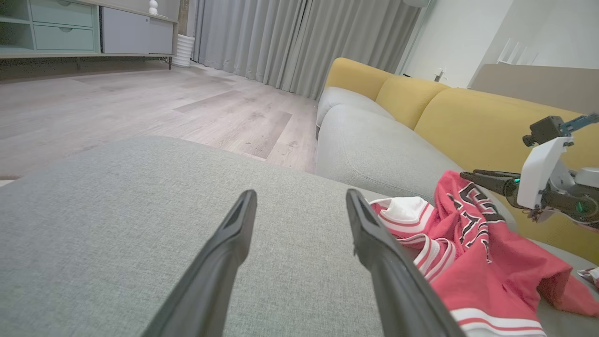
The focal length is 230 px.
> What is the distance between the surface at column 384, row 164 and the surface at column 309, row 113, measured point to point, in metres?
Straight line: 2.062 metres.
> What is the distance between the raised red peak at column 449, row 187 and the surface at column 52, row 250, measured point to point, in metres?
Straight line: 0.486 metres.
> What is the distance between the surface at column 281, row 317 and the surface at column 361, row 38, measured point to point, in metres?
Straight line: 3.735 metres.
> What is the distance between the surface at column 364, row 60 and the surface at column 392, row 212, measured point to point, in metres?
Straight line: 3.564 metres.
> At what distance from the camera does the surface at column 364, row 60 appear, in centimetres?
Its depth is about 327.2 centimetres.
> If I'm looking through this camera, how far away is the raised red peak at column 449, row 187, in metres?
0.369 metres, roughly.
